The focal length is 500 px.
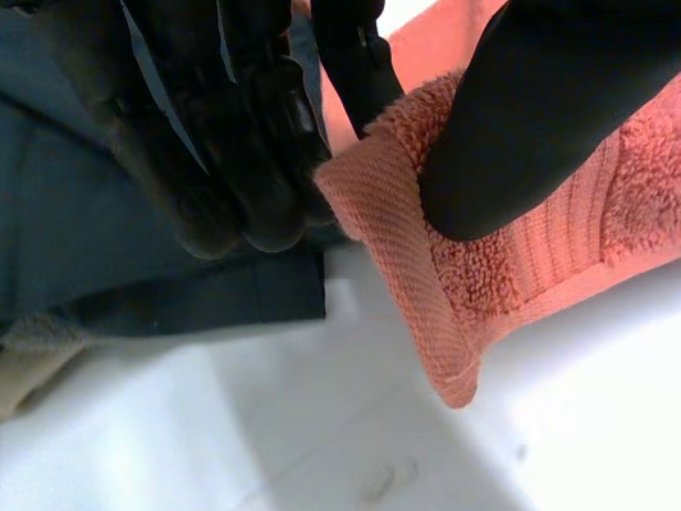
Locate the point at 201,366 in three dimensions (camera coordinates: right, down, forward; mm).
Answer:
(-76, 61, 274)

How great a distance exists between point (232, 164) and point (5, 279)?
0.527 feet

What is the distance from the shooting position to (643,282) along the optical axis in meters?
0.21

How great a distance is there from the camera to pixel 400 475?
0.21m

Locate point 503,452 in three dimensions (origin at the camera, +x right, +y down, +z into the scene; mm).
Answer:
(63, 77, 196)

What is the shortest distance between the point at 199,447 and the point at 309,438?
60 mm

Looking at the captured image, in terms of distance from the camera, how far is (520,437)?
0.642 feet

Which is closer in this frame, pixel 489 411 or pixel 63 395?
pixel 489 411

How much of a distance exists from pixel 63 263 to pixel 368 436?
0.16 m

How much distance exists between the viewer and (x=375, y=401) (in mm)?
227

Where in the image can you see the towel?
[533, 254]

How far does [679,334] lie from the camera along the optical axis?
0.19 metres

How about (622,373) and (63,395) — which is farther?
(63,395)

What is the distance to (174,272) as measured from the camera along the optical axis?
24.7 centimetres

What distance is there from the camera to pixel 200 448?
0.809 feet

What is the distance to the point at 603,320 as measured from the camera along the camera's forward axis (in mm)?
204

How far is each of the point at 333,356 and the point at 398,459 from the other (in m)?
0.06
